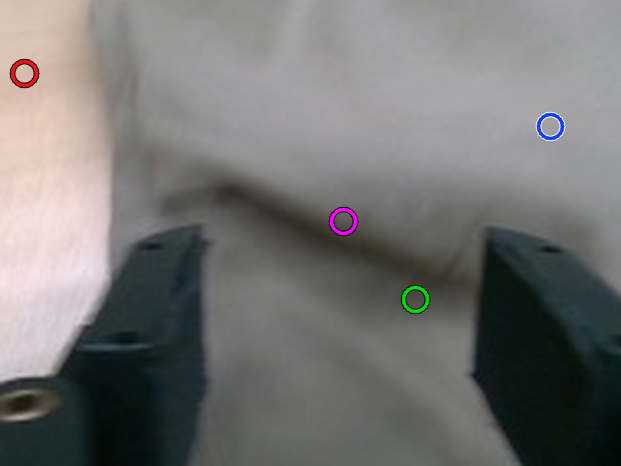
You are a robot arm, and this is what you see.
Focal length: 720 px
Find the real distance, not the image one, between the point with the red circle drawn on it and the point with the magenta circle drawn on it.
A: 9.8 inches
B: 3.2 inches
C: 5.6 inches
B
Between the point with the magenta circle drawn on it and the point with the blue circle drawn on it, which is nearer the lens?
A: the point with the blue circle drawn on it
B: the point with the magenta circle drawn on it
B
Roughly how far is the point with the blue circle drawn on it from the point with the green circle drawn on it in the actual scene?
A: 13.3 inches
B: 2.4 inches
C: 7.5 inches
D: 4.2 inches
B
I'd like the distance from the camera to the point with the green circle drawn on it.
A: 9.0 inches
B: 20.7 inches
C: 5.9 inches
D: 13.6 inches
C
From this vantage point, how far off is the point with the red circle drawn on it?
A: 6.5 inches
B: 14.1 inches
A
